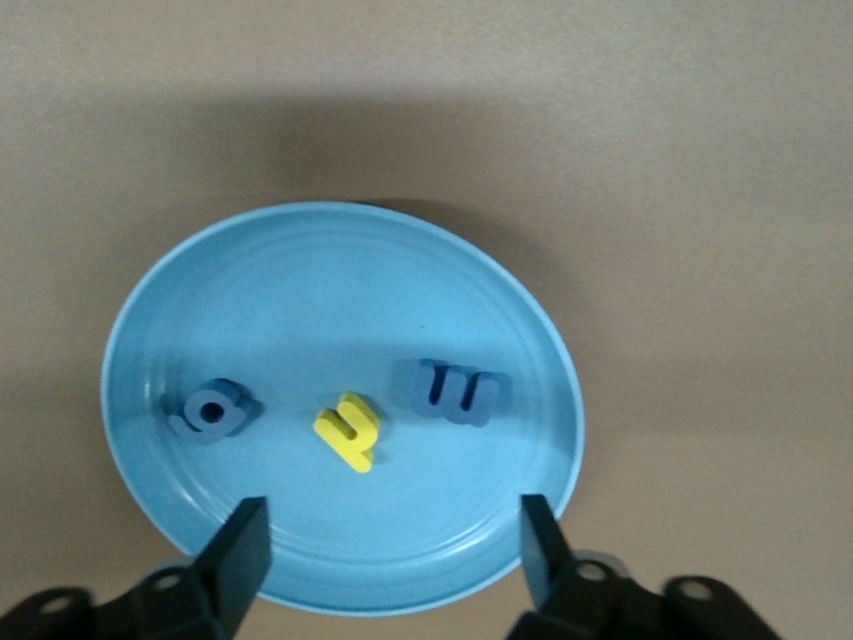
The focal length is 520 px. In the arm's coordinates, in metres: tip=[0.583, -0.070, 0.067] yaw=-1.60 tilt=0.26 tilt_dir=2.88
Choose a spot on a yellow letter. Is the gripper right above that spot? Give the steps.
Yellow letter: at (349, 431)
Spot straight below the gripper: (410, 412)
Offset right in the picture ≈ -0.028 m
Offset up in the picture ≈ -0.013 m
Picture right, in the arm's axes = (cos(yaw), sin(yaw)) = (cos(-1.60), sin(-1.60)) = (-0.029, -1.000)
Picture up, in the arm's axes = (-sin(yaw), cos(yaw)) = (1.000, -0.029)
Move = offset right × picture right + offset up × picture up = -0.028 × (-0.029, -1.000) + (-0.013) × (1.000, -0.029) = (-0.012, 0.028) m
Goal = tip + move = (0.583, -0.070) + (-0.012, 0.028) = (0.571, -0.042) m
Distance to move = √((-0.012)² + 0.028²) = 0.030 m
Lined up (within 0.02 m)? 0.030 ≥ 0.02, so no
